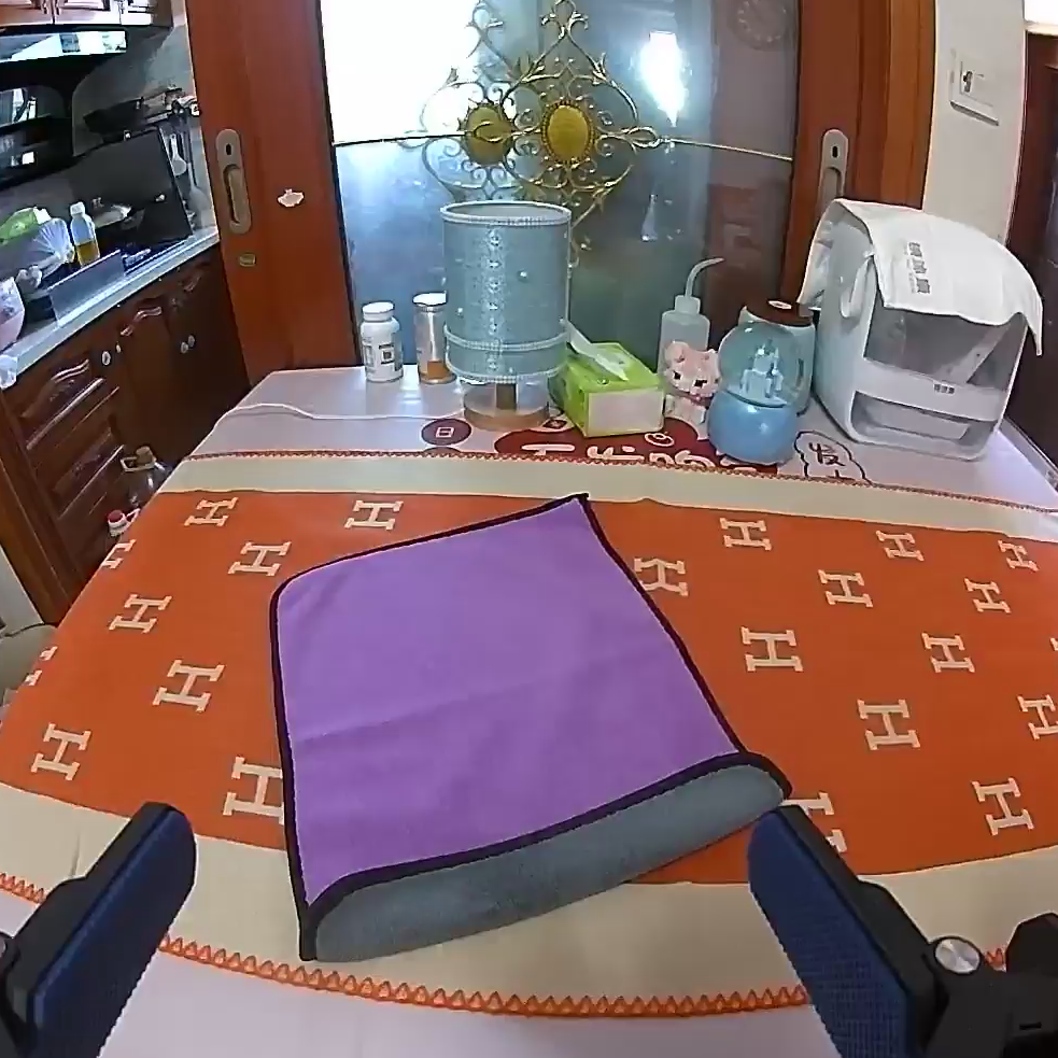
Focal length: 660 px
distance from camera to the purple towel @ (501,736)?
~42.7 cm.

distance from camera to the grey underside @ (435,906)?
~33.3 cm.

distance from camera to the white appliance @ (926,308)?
~53.5 cm.

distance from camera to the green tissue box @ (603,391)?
~67.6 cm.

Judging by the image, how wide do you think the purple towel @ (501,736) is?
~29.1 cm.

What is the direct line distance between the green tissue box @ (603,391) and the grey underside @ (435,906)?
~55.4 cm.

